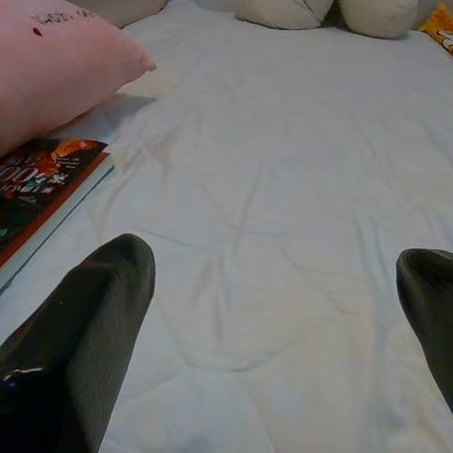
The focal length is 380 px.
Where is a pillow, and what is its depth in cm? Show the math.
Pixel: (291, 14)
Opposite edges: (236, 14), (326, 14)
Span in pixels = 326 - 236 = 90 px
Real span ≈ 24.5 cm
Depth = focal length * real span / span in pixels = 380 * 24.5 / 90 = 103.4 cm
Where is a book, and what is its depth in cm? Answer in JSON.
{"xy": [8, 209], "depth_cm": 32.1}
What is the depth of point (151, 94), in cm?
58.8
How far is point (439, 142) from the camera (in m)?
0.534
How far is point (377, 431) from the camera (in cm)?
23.2
